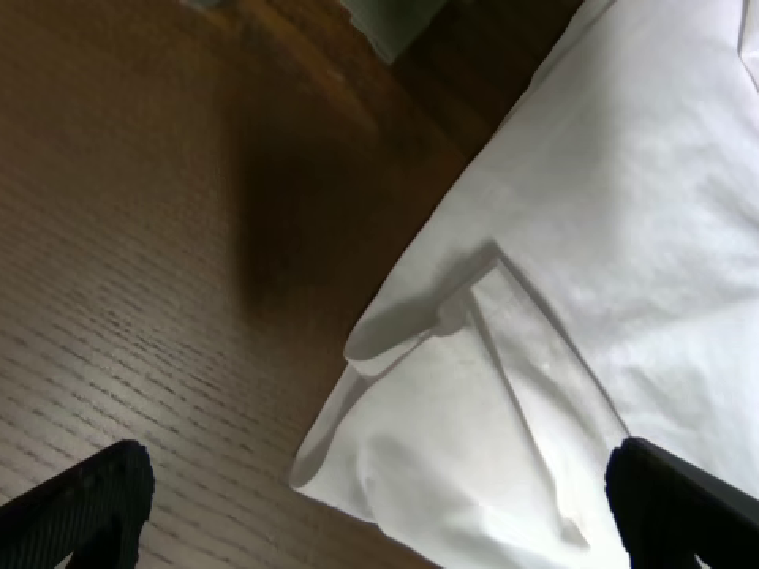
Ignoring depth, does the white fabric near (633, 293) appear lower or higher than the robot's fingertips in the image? higher
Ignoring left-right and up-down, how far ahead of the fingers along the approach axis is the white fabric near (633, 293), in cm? 12.8 centimeters
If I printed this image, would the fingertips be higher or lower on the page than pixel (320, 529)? higher
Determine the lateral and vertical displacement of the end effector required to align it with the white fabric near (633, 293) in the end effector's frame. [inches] right: 4.3 inches and down: 1.1 inches
